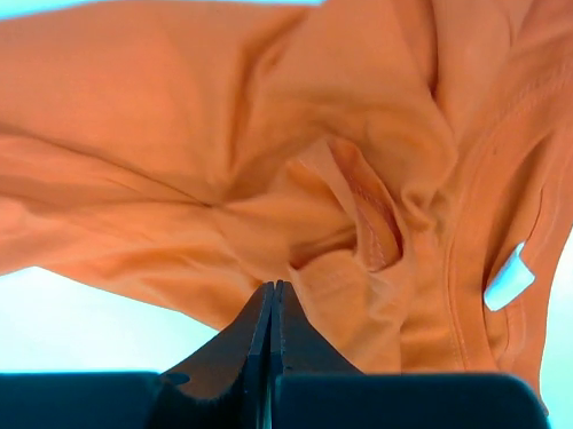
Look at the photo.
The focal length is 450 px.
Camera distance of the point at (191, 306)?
about 29.4 cm
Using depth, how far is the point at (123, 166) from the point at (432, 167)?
about 17.9 cm
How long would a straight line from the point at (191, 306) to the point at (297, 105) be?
about 14.7 cm
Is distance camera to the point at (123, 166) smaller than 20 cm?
no
